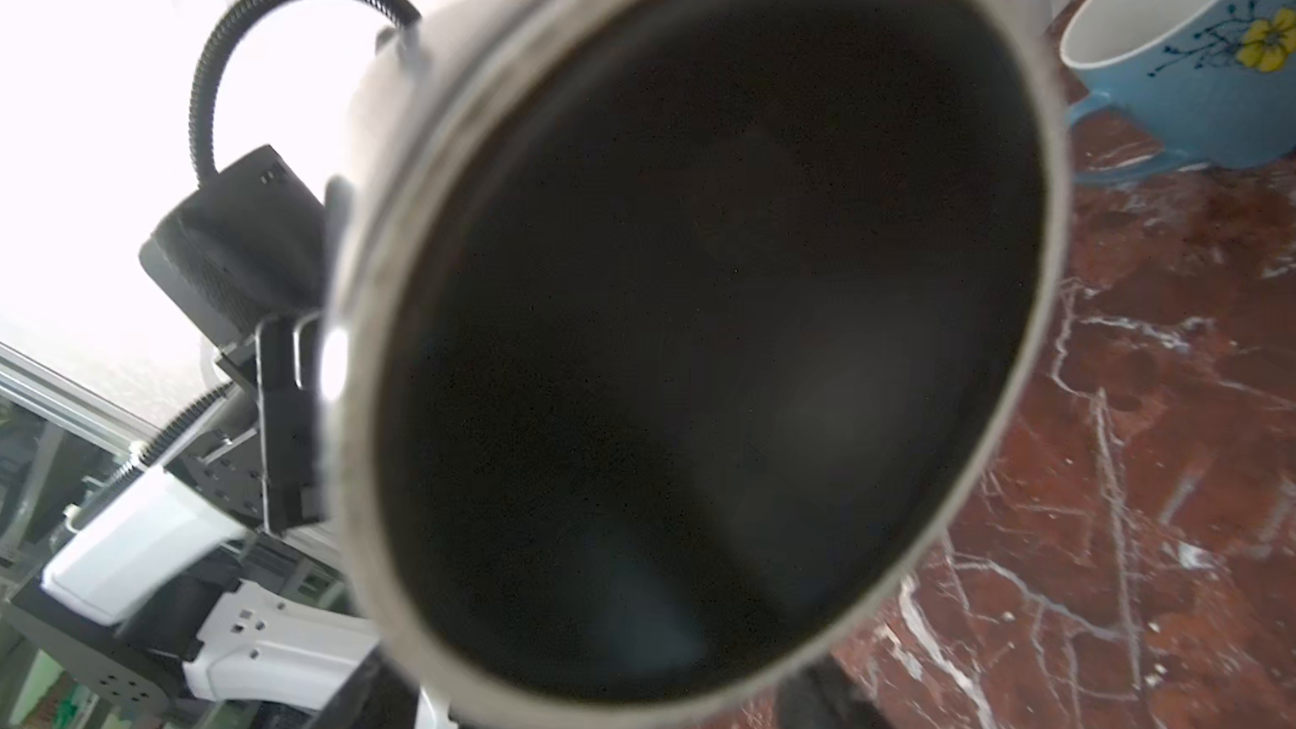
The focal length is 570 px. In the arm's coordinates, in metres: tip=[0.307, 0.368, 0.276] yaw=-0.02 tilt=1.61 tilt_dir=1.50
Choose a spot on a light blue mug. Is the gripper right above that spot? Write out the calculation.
Light blue mug: pixel (1200, 40)
Where the gripper would land: below the image
Gap right in the image ≈ 0.249 m
Gap up in the image ≈ 0.218 m
Image right, in the arm's axes = (cos(yaw), sin(yaw)) = (cos(-0.02), sin(-0.02)) = (1.000, -0.020)
Image up, in the arm's axes = (-sin(yaw), cos(yaw)) = (0.020, 1.000)
Move = gap right * image right + gap up * image up = 0.249 * (1.000, -0.020) + 0.218 * (0.020, 1.000) = (0.253, 0.213) m
Goal = tip + move = (0.307, 0.368) + (0.253, 0.213) = (0.560, 0.581) m
Length of the move = sqrt(0.253^2 + 0.213^2) = 0.331 m
Lined up (within 0.02 m)? 0.331 >= 0.02, so no
